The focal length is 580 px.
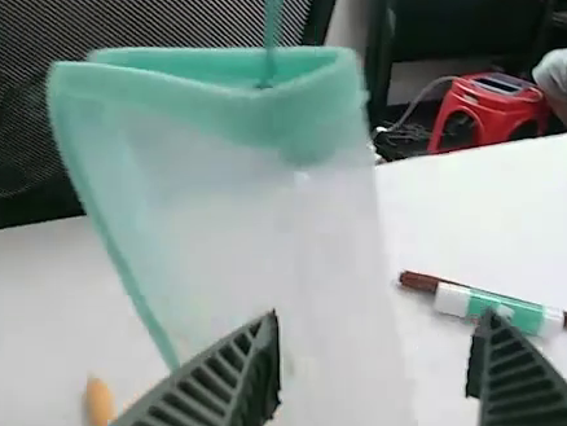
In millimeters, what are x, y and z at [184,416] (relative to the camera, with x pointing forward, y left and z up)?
(94, 16, -32)

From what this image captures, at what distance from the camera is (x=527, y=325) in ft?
1.134

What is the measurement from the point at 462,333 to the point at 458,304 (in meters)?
0.018

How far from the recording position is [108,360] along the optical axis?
0.343 m

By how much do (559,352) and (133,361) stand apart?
0.810 feet

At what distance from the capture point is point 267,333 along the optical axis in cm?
12.0

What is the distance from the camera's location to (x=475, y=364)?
118mm

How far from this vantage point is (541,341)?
0.345 meters

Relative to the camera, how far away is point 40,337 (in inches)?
14.32

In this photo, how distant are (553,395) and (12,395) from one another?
307 millimetres

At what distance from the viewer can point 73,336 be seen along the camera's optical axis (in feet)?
1.186

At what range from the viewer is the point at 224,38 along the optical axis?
2.040 ft

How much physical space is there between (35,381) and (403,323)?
0.215 meters

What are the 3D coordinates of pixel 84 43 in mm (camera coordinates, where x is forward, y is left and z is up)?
(571, 189, 161)
